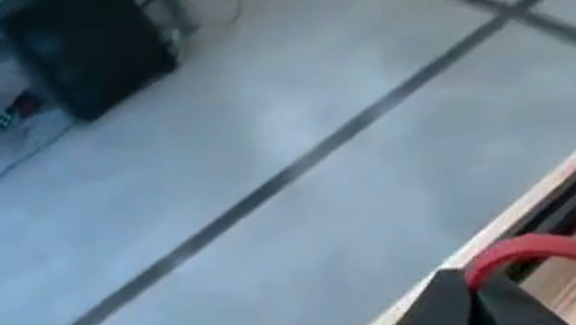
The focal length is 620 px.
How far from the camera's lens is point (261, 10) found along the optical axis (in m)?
2.878

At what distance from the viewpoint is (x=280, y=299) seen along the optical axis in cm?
157.0

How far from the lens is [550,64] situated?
1.780m

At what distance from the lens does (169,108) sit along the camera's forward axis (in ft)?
8.342

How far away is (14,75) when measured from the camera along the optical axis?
3041 mm

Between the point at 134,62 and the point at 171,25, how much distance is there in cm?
35.4

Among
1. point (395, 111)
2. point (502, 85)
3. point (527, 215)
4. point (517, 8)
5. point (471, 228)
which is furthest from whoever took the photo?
point (517, 8)

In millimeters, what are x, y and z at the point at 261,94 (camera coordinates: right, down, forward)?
(-85, -245, 2346)

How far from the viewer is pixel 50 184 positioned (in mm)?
2471

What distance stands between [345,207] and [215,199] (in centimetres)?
46.4

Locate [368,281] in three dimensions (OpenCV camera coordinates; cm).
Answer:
(19.5, 28.9, 148.0)

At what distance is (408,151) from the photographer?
1.768 meters

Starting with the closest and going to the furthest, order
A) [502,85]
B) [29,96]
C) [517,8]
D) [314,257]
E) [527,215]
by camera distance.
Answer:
[527,215]
[314,257]
[502,85]
[517,8]
[29,96]

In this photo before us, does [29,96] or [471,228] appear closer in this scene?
[471,228]

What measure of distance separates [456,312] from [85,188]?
2.378 m

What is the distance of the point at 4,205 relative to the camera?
8.198 ft

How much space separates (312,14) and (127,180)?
101.5 centimetres

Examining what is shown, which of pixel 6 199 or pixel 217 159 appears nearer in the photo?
pixel 217 159

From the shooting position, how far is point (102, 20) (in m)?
2.620

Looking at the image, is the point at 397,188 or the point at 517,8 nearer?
the point at 397,188

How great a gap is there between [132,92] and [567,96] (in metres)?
1.790

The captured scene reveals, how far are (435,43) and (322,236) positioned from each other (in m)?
0.876

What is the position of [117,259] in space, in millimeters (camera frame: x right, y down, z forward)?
(-494, 292, 1979)
